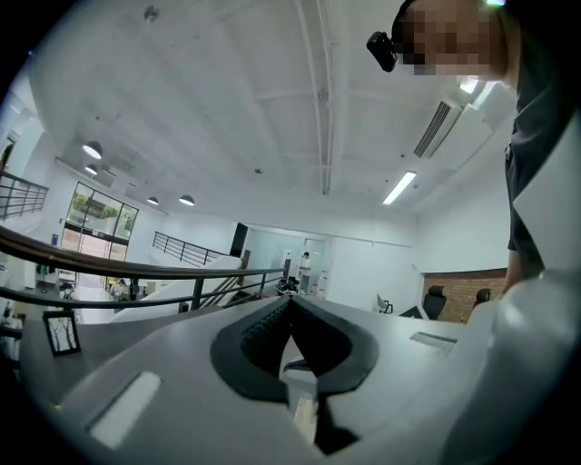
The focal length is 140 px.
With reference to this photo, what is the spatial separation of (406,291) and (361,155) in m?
3.602

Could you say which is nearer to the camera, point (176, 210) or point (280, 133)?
point (280, 133)

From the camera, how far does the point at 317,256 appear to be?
497.1 cm

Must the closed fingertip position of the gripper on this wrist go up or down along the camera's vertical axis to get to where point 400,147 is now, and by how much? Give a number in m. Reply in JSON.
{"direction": "up", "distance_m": 1.515}

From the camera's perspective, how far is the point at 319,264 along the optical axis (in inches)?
192.55

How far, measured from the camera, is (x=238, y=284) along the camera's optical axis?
12.137 feet

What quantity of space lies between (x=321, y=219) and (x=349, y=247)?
1.097m

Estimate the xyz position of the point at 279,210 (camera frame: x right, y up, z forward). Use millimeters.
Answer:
(-325, 587, 4226)

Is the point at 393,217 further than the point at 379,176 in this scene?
Yes

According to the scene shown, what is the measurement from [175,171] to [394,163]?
666.3 centimetres

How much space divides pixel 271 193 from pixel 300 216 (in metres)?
1.257

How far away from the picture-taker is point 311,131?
2.225 m

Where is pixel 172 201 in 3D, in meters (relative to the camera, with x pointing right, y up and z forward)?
(-5.664, 1.345, 5.355)

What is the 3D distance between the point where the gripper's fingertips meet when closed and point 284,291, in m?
1.759

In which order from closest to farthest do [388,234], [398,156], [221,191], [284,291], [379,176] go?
1. [284,291]
2. [398,156]
3. [379,176]
4. [388,234]
5. [221,191]

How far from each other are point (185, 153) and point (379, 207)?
5.902 m

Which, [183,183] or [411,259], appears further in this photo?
[183,183]

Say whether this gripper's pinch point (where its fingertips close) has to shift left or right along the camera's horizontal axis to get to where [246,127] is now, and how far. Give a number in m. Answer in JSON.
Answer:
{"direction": "left", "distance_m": 0.878}

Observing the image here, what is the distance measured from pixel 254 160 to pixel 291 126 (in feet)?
4.917

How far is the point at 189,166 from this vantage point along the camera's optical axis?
3.791 m

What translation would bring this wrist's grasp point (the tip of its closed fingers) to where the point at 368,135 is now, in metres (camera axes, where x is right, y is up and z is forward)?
(1.350, 1.670, 1.802)

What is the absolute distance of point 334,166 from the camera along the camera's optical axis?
2.729 metres

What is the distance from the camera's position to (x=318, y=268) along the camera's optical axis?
487.7 cm

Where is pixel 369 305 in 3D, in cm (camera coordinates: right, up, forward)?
(209.1, -202.1, 304.1)

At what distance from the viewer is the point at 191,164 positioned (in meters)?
3.693

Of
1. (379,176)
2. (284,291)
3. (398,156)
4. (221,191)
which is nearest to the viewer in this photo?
(284,291)

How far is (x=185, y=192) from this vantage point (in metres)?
5.269
